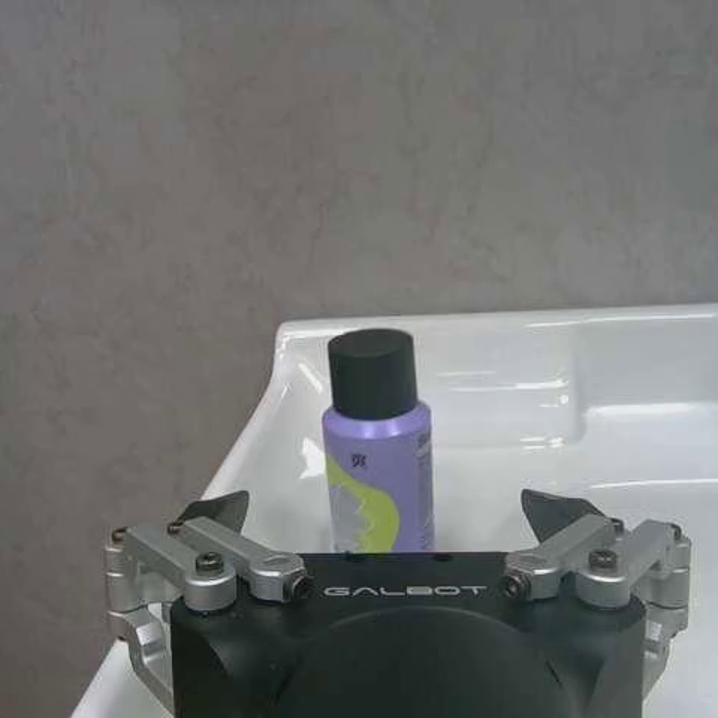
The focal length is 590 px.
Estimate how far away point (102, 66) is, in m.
0.405
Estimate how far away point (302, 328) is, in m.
0.437
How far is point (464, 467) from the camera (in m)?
0.364
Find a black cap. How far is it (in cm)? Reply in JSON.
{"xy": [371, 359], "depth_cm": 21.6}
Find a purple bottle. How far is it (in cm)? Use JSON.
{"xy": [377, 448], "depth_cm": 22.2}
